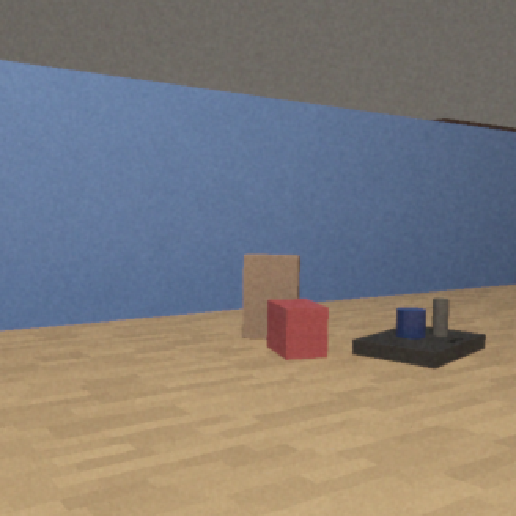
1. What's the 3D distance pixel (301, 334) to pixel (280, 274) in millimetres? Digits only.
94
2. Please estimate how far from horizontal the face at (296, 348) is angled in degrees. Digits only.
90
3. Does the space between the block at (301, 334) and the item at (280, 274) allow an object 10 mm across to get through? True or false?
True.
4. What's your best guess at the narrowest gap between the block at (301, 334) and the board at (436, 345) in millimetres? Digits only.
27
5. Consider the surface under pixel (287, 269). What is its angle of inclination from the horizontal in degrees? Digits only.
90
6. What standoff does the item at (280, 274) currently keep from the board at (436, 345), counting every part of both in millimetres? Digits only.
73
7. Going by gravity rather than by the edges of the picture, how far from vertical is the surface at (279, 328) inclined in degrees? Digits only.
0
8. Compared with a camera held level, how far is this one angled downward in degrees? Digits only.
4
